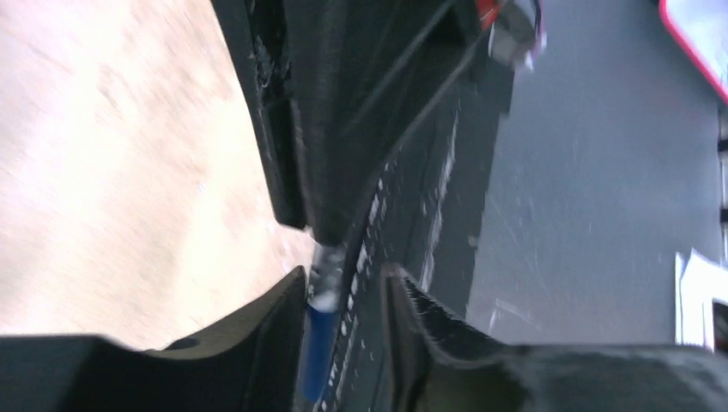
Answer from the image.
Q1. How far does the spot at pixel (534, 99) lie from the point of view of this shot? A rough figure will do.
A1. The spot at pixel (534, 99) sits about 42 centimetres away.

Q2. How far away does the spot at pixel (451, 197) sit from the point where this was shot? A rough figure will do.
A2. Somewhere near 35 centimetres.

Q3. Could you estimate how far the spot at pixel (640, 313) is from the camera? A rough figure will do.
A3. The depth is 42 centimetres.

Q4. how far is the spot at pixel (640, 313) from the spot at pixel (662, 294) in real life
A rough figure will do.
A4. Estimated: 5 centimetres.

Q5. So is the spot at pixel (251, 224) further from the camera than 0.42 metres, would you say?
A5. no

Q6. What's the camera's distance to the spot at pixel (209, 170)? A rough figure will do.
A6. Roughly 28 centimetres from the viewpoint.

